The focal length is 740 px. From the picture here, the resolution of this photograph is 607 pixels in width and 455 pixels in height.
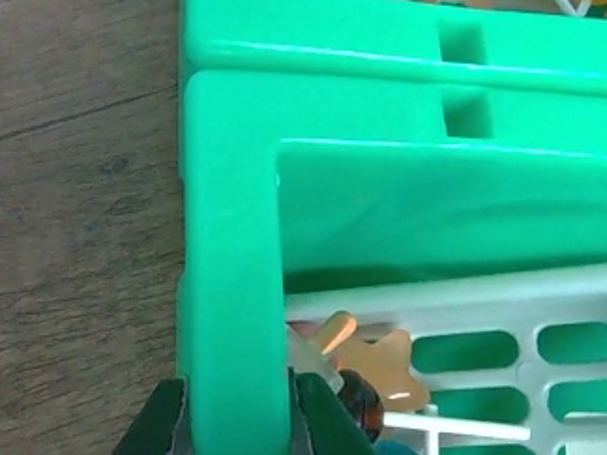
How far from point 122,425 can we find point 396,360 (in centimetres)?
5.5

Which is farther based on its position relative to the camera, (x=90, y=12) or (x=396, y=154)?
(x=90, y=12)

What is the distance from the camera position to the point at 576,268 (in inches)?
5.18

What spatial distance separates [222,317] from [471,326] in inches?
2.78

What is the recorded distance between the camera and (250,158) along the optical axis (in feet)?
0.271

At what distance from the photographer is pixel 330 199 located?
10.4 centimetres

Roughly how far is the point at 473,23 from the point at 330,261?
5.5cm

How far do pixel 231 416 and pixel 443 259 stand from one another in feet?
0.229

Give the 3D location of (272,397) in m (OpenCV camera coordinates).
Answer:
(-0.003, 0.018, 0.079)

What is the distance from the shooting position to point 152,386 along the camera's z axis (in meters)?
0.149

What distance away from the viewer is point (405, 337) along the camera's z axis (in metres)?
0.139

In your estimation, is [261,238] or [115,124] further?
[115,124]

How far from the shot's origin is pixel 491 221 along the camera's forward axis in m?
0.117

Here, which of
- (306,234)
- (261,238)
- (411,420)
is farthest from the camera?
(411,420)

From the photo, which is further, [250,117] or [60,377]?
[60,377]

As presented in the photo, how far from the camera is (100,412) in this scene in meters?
0.145

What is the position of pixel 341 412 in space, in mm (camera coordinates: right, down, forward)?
(4, 19, 80)

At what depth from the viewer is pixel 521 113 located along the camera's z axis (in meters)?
0.095

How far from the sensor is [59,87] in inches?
6.31

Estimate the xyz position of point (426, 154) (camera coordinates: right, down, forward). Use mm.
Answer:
(15, -9, 91)

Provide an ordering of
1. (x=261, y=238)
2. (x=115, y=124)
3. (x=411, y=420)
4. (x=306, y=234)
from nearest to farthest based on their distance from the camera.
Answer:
1. (x=261, y=238)
2. (x=306, y=234)
3. (x=411, y=420)
4. (x=115, y=124)

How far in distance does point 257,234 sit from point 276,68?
21mm

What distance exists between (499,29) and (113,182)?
93 millimetres
